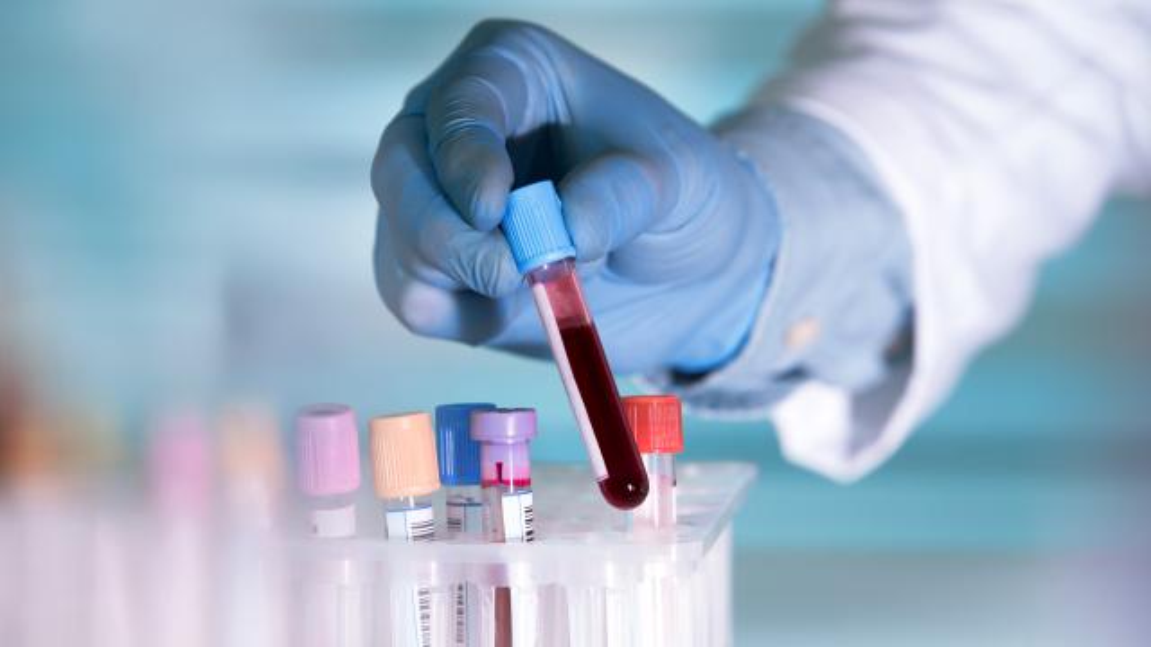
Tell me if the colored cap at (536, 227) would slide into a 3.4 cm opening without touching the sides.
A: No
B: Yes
B
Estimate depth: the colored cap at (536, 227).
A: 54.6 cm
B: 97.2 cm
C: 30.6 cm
A
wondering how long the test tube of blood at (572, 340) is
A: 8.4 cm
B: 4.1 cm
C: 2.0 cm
A
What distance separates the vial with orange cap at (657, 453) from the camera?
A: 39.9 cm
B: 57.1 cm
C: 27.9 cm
B
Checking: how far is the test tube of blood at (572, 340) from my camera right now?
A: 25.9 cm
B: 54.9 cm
B
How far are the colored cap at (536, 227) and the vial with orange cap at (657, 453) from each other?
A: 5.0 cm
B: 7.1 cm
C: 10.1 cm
B
